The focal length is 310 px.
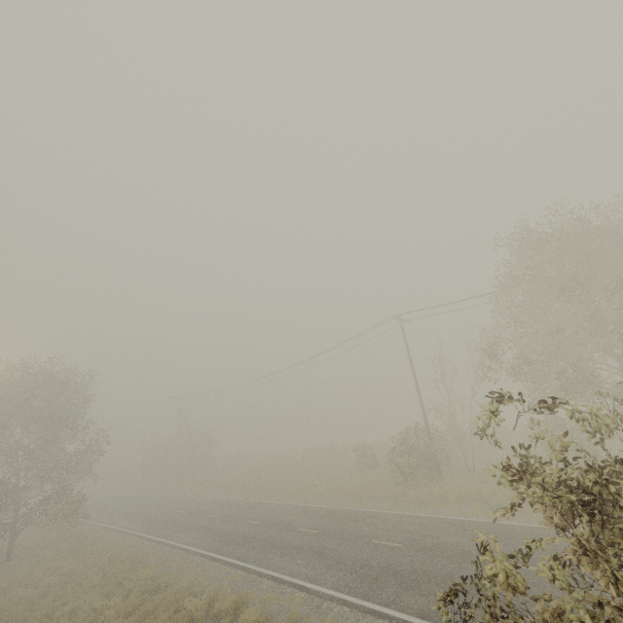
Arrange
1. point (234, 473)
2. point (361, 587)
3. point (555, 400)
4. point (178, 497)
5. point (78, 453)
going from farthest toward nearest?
point (234, 473)
point (178, 497)
point (78, 453)
point (361, 587)
point (555, 400)

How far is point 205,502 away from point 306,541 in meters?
16.3

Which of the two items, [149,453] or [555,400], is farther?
[149,453]

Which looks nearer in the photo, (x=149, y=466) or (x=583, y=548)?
(x=583, y=548)

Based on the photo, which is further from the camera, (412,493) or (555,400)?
(412,493)

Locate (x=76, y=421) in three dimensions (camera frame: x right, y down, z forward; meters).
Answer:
(-18.02, 8.39, 23.88)

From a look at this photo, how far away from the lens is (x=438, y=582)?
34.3 feet

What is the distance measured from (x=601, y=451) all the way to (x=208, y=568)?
2418 centimetres

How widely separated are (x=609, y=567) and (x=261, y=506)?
2416cm

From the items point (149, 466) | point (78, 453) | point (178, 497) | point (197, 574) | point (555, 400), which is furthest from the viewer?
point (149, 466)

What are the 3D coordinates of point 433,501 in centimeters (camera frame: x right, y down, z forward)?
(711, 1107, 1812)

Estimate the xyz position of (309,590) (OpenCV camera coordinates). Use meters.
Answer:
(-0.09, 10.53, 11.76)

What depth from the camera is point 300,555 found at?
14375mm

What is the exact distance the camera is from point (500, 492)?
683 inches

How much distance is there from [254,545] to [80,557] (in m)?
12.9

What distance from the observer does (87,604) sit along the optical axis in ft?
44.0

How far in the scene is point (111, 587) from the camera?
1464 cm

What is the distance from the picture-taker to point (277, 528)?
18172mm

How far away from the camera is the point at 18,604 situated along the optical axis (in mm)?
15453

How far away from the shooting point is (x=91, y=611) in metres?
13.0
